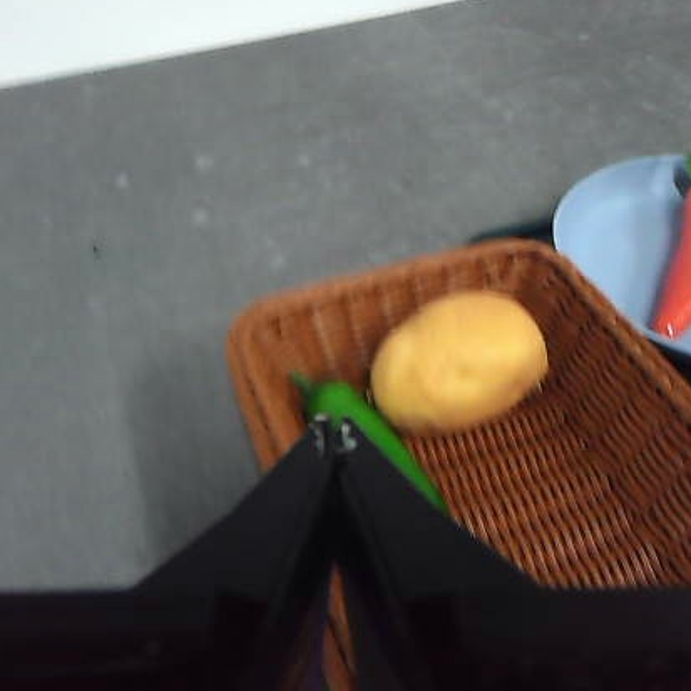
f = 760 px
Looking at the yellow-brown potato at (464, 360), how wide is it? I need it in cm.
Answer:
around 6 centimeters
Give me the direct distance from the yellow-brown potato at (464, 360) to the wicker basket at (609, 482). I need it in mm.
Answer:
around 95 millimeters
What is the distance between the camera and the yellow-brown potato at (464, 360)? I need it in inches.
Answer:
around 14 inches
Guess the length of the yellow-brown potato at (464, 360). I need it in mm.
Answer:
around 89 millimeters
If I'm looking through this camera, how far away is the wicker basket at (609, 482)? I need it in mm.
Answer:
around 373 millimeters
